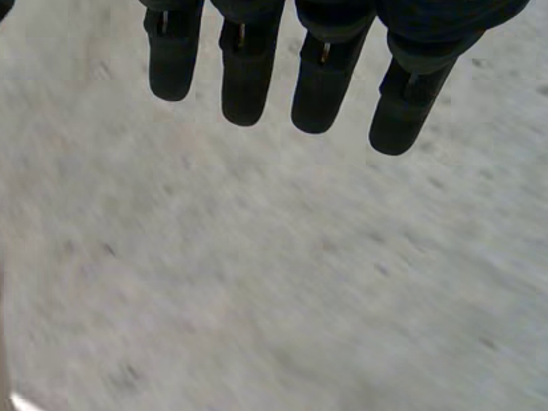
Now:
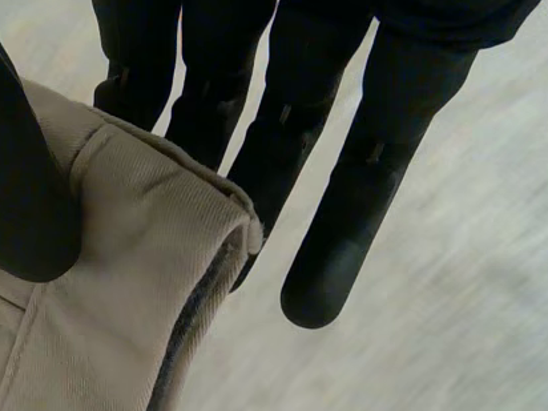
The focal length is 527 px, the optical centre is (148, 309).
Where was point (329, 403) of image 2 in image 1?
[326, 142]
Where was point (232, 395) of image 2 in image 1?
[204, 176]
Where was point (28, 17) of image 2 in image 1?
out of view
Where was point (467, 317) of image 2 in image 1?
out of view
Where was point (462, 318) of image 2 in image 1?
out of view
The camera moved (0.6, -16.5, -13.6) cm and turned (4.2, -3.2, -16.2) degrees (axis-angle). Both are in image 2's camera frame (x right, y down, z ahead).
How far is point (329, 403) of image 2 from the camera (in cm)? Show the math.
Match in image 1: (326, 142)
Lens distortion: small
With the camera's turn undone = (326, 142) rotated by (-4.2, 3.2, 16.2) degrees = (391, 240)
Disparity in y = 240 - 403 = -163 px
Pixels from centre = 240 - 309 = -69 px
Depth = (focal length * move down - pixels from centre * move ahead) / disparity = (527 * (-16.5) - (-69) * (-13.6)) / (-163) = (-8695.5 - 938.4) / (-163) = -9633.9 / (-163) = 59.1 cm
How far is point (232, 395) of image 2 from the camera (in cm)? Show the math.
Match in image 1: (204, 176)
Lens distortion: small
With the camera's turn undone = (204, 176) rotated by (-4.2, 3.2, 16.2) degrees = (262, 240)
Disparity in y = 240 - 395 = -155 px
Pixels from centre = 240 - 309 = -69 px
Depth = (focal length * move down - pixels from centre * move ahead) / disparity = (527 * (-16.5) - (-69) * (-13.6)) / (-155) = (-8695.5 - 938.4) / (-155) = -9633.9 / (-155) = 62.2 cm
